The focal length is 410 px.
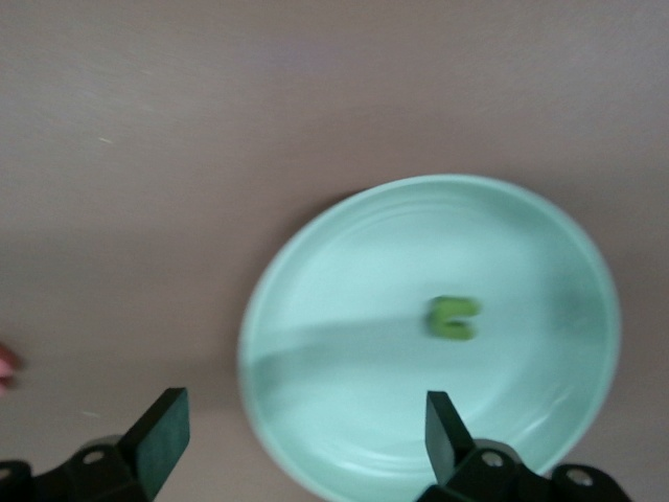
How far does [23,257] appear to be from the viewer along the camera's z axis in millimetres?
215

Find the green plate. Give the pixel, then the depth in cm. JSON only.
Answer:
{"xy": [365, 263], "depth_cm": 22.1}

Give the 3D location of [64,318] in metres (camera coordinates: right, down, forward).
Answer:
(-0.153, 0.037, 0.224)

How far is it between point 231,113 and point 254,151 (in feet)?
0.070

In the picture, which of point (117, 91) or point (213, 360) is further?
point (213, 360)

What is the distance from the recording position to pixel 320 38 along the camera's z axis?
19.6 cm

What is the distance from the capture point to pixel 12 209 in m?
0.209

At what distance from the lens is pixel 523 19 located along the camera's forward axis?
0.198m

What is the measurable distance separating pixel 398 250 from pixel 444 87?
87mm

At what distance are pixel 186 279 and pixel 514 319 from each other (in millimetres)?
187

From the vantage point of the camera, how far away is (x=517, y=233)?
21.5 cm

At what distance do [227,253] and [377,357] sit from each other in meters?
0.104

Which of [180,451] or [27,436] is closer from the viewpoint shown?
[180,451]

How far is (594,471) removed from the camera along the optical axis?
0.317ft

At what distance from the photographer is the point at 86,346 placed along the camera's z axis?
0.752 ft

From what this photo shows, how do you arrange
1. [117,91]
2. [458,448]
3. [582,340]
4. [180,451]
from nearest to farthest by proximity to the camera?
[458,448]
[180,451]
[117,91]
[582,340]

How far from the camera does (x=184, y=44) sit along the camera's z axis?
7.62 inches

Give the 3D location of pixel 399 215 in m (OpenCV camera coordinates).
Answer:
(0.033, -0.019, 0.212)
